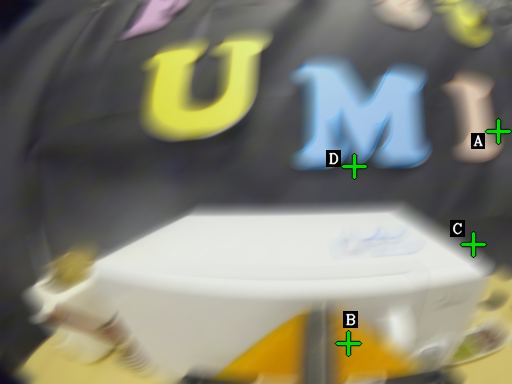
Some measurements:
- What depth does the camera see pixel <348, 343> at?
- 8.9 cm
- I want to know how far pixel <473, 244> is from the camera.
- 52.7 cm
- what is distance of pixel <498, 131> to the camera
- 50.2 cm
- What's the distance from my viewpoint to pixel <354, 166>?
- 59.5 cm
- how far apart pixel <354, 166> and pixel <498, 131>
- 56.2 cm
